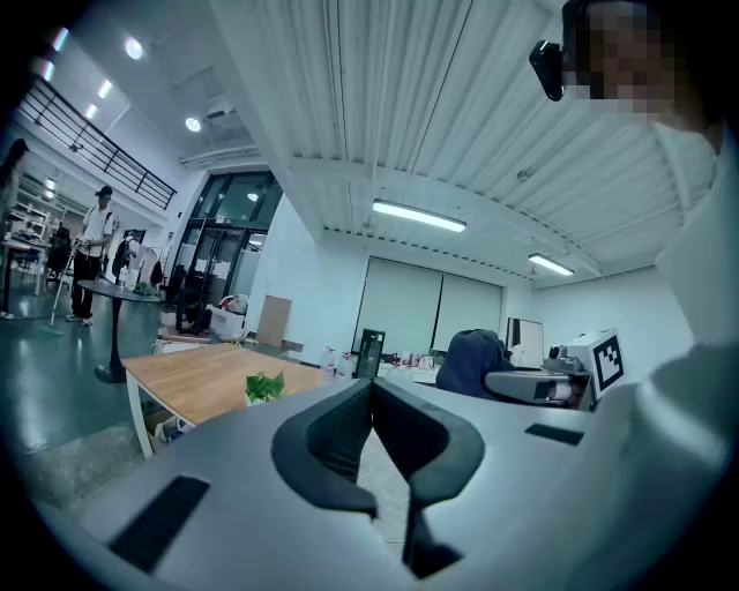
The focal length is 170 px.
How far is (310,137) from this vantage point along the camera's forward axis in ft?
4.769

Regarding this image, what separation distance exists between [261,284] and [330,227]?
2.038 meters

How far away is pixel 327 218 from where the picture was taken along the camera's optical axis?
3238mm

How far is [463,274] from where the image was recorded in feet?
12.838

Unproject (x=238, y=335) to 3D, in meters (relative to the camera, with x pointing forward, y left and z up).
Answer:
(3.019, 2.681, -0.846)

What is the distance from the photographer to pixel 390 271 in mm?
3950

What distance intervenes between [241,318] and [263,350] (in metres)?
0.830

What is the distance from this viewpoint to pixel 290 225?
12.686 ft

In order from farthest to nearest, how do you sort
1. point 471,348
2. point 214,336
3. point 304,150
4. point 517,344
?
point 517,344
point 214,336
point 304,150
point 471,348

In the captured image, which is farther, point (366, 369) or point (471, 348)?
point (366, 369)

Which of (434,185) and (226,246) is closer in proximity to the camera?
(434,185)

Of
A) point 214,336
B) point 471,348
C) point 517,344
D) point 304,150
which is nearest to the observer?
point 471,348

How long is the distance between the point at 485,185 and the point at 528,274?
343.2 cm

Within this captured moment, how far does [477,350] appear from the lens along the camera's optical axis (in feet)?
0.573

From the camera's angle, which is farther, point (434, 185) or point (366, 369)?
point (366, 369)

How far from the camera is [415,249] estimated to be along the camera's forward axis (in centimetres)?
381.1

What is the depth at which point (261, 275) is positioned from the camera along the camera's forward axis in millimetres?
3648

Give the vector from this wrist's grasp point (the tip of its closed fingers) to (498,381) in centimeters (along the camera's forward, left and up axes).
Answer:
(3.8, -12.6, -3.9)

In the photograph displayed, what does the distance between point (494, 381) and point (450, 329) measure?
4.168m

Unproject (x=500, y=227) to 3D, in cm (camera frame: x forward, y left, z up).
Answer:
(228.0, -205.5, 104.2)

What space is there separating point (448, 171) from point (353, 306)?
9.542 ft

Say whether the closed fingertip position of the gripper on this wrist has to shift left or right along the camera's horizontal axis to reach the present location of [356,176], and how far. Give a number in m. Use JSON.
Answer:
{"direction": "left", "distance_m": 0.164}

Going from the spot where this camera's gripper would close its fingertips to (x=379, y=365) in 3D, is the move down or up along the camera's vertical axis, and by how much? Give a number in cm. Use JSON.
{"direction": "down", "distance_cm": 123.5}

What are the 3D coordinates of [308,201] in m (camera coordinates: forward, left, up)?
(2.550, 0.990, 1.503)

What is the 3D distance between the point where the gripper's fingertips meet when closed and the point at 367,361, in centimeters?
311.2

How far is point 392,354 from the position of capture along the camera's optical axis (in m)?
3.672

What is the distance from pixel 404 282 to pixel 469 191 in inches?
95.10
